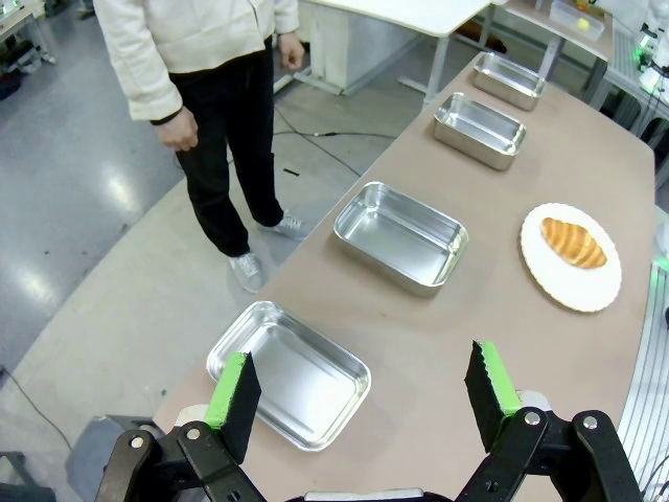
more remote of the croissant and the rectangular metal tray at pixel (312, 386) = croissant
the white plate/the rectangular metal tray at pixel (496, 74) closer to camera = white plate
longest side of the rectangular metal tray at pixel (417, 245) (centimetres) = 19
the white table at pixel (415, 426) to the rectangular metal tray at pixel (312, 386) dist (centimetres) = 15
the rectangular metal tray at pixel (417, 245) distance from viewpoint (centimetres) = 59
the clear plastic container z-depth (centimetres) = 118
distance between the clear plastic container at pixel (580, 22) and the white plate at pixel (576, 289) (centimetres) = 142
